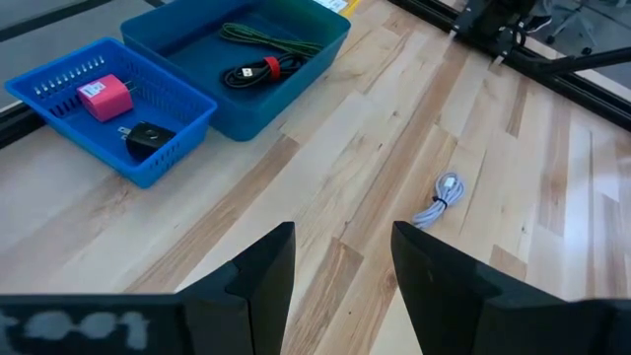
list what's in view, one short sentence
A blue basket with a pink-red cube and a black block, a teal bin with a green cable and a black cable, and a pale coiled cable on a wood table.
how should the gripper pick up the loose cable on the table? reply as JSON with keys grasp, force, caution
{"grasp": "close the fingers across the middle of the coiled bundle", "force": "gentle", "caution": "avoid pulling on the connector or a single loose strand"}
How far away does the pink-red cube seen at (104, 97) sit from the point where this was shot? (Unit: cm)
32.8
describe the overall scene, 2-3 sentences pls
A black two-finger gripper is over a light wood-plank tabletop with its jaws open. Two open containers holding small electronics and cables sit at the upper left, and one tied-up cable lies by itself on the right. Black frame bars run along the table edges.
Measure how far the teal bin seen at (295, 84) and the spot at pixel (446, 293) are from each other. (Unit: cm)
35.6
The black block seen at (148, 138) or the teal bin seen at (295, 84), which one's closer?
black block
